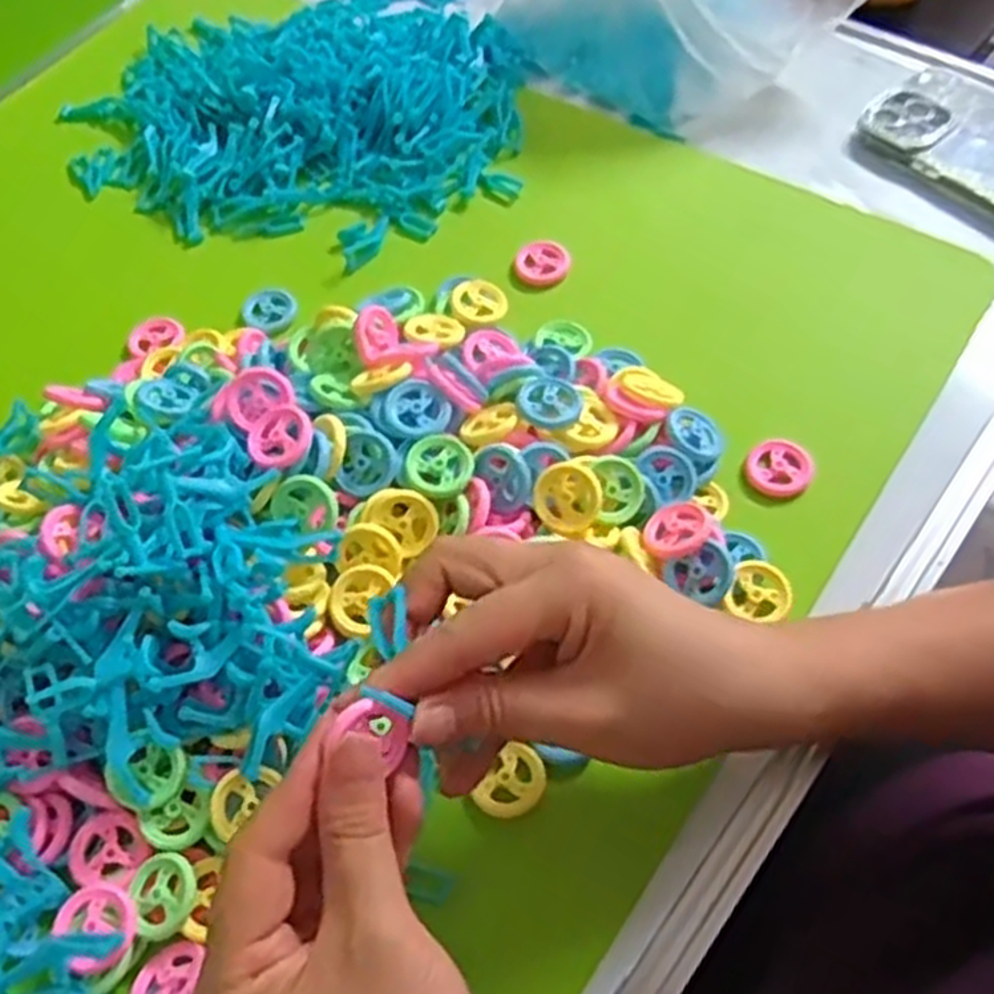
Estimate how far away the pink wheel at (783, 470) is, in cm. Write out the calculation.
Edges: (741, 470), (815, 470)
Real size ≈ 3.5 cm
Size in pixels = 815 − 741 = 74 px
Focal length ≈ 980 px
Depth = focal length × real size / size in pixels = 980 × 3.5 / 74 = 46.4 cm
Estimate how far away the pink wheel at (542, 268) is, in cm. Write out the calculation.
Edges: (512, 264), (571, 264)
Real size ≈ 3.2 cm
Size in pixels = 571 − 512 = 59 px
Depth = focal length × real size / size in pixels = 980 × 3.2 / 59 = 53.2 cm
